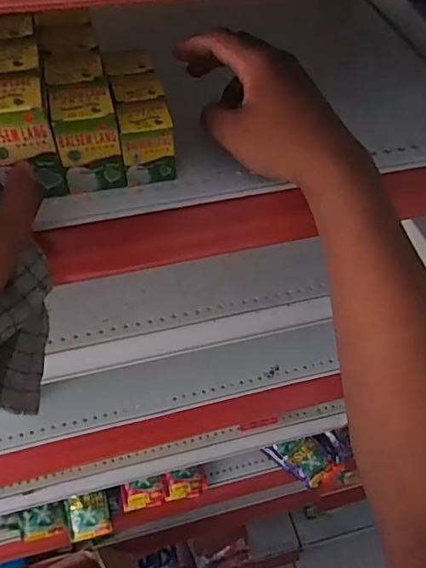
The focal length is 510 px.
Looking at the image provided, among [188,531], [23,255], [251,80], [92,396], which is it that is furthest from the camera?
[188,531]

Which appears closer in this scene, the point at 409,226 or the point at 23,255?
the point at 23,255

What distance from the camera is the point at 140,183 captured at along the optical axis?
391 millimetres

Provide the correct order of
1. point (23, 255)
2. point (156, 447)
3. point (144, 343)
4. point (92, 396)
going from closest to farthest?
point (23, 255)
point (144, 343)
point (92, 396)
point (156, 447)

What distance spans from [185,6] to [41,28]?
0.284 meters

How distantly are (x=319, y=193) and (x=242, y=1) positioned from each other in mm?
391

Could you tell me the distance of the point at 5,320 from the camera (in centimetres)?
31.9

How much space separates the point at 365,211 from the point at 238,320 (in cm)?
25.3

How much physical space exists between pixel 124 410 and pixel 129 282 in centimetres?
16.7

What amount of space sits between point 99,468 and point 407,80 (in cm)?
65.2

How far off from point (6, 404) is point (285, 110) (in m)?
0.274

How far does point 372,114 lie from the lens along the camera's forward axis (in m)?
0.588

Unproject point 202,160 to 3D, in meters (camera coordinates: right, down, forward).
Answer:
(-0.008, -0.098, 0.421)

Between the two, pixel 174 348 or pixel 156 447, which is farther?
pixel 156 447

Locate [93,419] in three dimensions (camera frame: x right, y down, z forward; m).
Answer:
(-0.145, 0.166, 0.619)

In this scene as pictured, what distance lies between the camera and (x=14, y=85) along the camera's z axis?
343mm

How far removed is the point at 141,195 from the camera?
0.394 metres

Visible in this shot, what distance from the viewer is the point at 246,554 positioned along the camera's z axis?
4.239ft

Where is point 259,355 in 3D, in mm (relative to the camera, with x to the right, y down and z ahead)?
(59, 93, 654)

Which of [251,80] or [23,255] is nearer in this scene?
[23,255]

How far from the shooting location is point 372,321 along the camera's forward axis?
32.6cm

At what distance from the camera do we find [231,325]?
565mm

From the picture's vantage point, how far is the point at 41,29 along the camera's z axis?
0.417 meters
